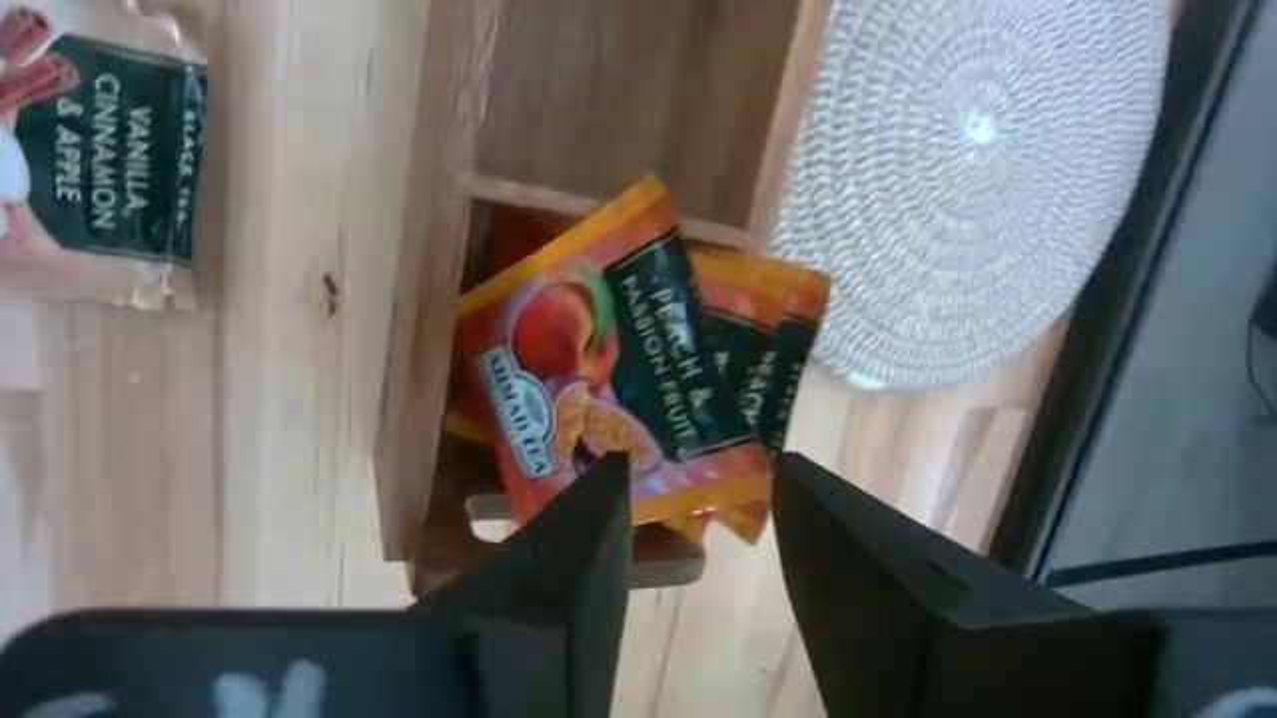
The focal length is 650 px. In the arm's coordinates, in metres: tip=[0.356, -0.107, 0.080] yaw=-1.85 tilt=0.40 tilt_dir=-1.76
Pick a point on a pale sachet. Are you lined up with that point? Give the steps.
Pale sachet: pixel (110, 162)
Spot straight below the gripper: (553, 333)
Error right in the picture ≈ -0.095 m
Error up in the picture ≈ 0.049 m
Picture right, in the arm's axes = (cos(yaw), sin(yaw)) = (cos(-1.85), sin(-1.85)) = (-0.276, -0.961)
Picture up, in the arm's axes = (-sin(yaw), cos(yaw)) = (0.961, -0.276)
Move = error right * picture right + error up * picture up = -0.095 * (-0.276, -0.961) + 0.049 * (0.961, -0.276) = (0.073, 0.078) m
New position = tip + move = (0.356, -0.107) + (0.073, 0.078) = (0.429, -0.029) m
Length of the move = sqrt(0.073^2 + 0.078^2) = 0.107 m
Lined up (within 0.02 m)? 0.107 >= 0.02, so no
